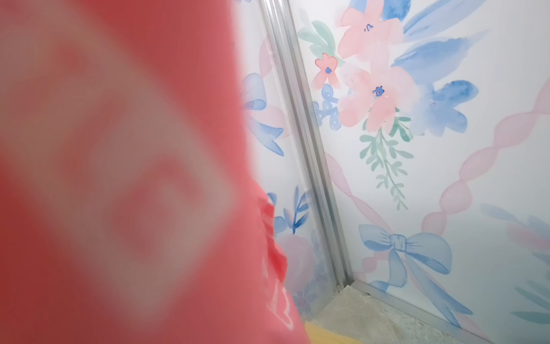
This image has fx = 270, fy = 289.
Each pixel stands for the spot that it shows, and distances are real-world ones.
Please give distance of the spot at pixel [392, 94] from the spot at pixel [334, 226].

264 mm.

What's the distance from my viewpoint to the spot at pixel [392, 94]?

412 mm.

The spot at pixel [334, 226] vs the spot at pixel [534, 277], which is nearer the lens?

The spot at pixel [534, 277].

Quick one: depth of the spot at pixel [279, 83]?

501 mm.

How far does the camera sit from the spot at pixel [457, 145]?

384 mm.

How much distance separates the camera from the spot at pixel [349, 89]?

455 mm.

how far away is the spot at pixel [457, 145] from the spot at pixel [460, 265]

167 mm.

The spot at pixel [460, 265]: less than 600 mm from camera?

Yes.

